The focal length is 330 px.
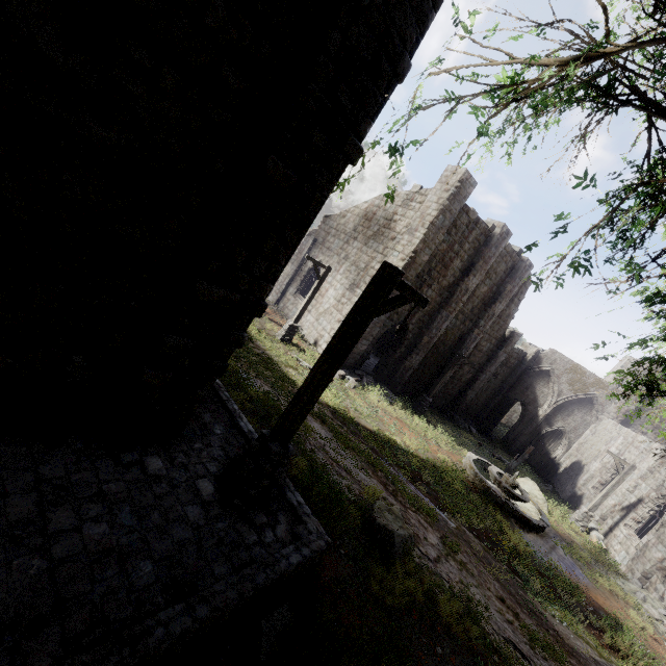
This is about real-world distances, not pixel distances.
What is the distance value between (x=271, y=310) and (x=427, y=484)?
15.4 metres

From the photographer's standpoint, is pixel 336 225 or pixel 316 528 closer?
pixel 316 528

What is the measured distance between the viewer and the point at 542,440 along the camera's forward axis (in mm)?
30344

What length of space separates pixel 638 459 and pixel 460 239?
18445 millimetres

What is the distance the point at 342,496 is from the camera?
27.0 feet

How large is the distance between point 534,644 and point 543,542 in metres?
6.98

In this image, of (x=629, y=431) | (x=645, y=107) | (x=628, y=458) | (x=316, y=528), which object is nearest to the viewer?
(x=645, y=107)

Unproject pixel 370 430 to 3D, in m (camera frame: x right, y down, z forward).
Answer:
(1.60, 4.09, 13.99)

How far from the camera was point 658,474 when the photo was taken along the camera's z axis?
19156 millimetres

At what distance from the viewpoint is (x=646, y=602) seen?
13656mm

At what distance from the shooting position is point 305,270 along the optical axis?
81.6 ft

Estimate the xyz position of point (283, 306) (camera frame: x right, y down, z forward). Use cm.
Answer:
(-377, -202, 2539)

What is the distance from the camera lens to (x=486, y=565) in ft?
31.7

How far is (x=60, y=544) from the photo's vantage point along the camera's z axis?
12.7 ft

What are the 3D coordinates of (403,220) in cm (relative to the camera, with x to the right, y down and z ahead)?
(399, -642, 1892)

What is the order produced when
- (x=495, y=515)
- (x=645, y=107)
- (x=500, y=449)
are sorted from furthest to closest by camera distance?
(x=500, y=449), (x=495, y=515), (x=645, y=107)

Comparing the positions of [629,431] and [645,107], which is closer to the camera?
[645,107]

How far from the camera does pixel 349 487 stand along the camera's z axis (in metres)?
9.24

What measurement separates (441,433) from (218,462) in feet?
53.8

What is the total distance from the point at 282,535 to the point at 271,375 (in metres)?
7.86

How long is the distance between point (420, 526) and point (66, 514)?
342 inches

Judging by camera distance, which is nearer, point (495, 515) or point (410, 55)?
point (410, 55)

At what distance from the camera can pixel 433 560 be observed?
8531 millimetres
